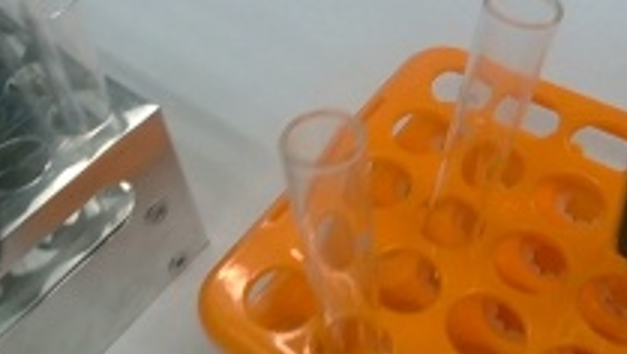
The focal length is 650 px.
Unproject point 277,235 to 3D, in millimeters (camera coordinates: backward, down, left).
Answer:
(-180, 16, 10)

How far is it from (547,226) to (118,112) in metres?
0.12

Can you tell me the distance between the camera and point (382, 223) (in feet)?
0.59

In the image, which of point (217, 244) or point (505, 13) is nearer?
point (505, 13)

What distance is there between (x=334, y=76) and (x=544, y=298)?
148 mm

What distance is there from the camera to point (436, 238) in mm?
176

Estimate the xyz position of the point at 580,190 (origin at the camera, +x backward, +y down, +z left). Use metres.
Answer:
(-0.183, 0.003, -0.072)

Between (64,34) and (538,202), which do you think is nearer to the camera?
(64,34)

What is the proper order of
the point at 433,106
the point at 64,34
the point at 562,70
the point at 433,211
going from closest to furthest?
the point at 64,34, the point at 433,211, the point at 433,106, the point at 562,70

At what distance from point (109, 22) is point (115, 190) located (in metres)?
0.16

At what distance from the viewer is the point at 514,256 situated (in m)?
0.17

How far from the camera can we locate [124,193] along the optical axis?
193 mm

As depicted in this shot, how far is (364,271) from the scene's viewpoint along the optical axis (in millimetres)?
137

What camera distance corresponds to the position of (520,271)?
0.17 m

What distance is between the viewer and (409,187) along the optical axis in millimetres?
188

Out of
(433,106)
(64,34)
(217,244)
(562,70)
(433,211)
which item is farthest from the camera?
(562,70)

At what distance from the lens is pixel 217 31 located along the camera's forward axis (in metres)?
0.31

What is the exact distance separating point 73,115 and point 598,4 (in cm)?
23.5

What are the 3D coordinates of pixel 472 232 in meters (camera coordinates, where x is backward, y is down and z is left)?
(-0.177, 0.014, -0.041)

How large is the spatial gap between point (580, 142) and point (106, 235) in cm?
14.5

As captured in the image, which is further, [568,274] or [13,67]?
[13,67]

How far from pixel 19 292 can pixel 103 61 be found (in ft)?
0.51

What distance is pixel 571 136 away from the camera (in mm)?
194
